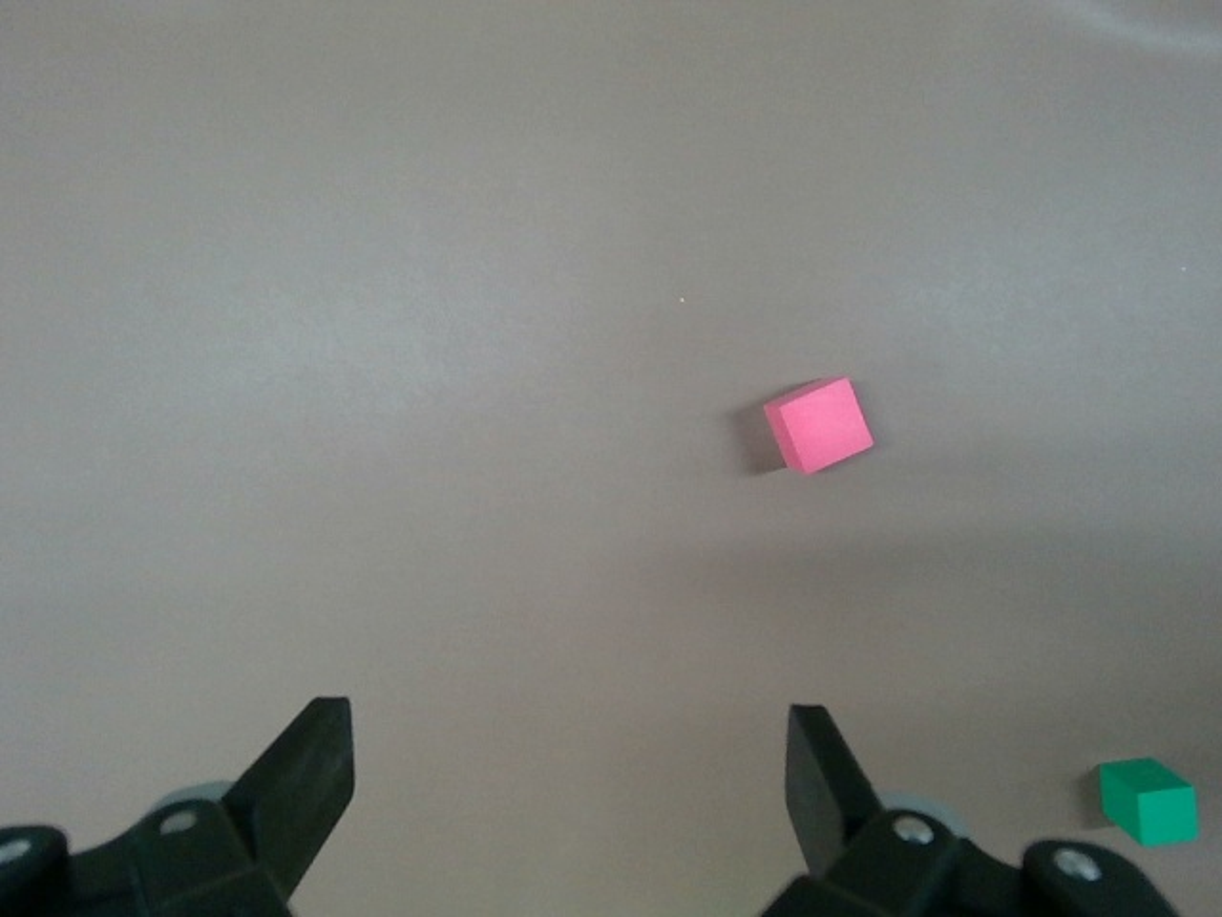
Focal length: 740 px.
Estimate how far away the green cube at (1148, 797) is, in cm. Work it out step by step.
Physical size ≈ 7.1 cm
Opposite edges: (1144, 760), (1153, 845)
Size in the image = √((1153 − 1144)² + (845 − 760)²) = 85 px
Depth = focal length × physical size ÷ size in the image = 740 × 7.1 ÷ 85 = 61.8 cm
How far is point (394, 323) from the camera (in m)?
0.629
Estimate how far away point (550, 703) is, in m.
0.669
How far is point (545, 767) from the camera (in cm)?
67.6
